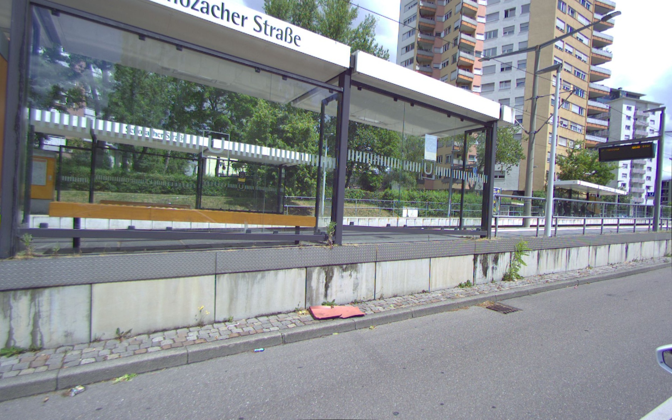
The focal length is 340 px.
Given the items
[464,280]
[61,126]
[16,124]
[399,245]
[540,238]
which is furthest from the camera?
[540,238]

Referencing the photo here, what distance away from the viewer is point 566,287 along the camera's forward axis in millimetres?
6887

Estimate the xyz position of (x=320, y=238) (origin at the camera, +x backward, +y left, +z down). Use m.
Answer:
(-5.26, 0.28, 0.38)

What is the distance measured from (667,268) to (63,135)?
44.2 ft

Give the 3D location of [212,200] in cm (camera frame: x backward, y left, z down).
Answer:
(-2388, 874, -82)

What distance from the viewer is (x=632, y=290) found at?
6725 millimetres

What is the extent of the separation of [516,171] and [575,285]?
5220 centimetres

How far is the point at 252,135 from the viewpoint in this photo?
2385 centimetres

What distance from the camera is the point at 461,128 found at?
318 inches

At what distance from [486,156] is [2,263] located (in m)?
7.27

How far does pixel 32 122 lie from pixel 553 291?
26.3ft

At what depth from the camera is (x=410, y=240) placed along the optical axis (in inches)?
225

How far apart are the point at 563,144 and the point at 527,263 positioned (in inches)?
2263

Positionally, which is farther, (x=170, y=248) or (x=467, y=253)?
(x=467, y=253)

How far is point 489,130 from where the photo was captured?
22.9 feet

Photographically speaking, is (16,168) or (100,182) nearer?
(16,168)

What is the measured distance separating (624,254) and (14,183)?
14.1m

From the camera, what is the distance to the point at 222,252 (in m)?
4.08

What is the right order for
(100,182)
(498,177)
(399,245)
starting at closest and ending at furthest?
1. (399,245)
2. (100,182)
3. (498,177)

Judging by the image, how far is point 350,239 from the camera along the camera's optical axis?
5.37 metres

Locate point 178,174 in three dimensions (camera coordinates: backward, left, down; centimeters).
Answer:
(-2597, 1205, -273)

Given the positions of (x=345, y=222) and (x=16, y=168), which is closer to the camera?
(x=16, y=168)

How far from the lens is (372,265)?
532 centimetres
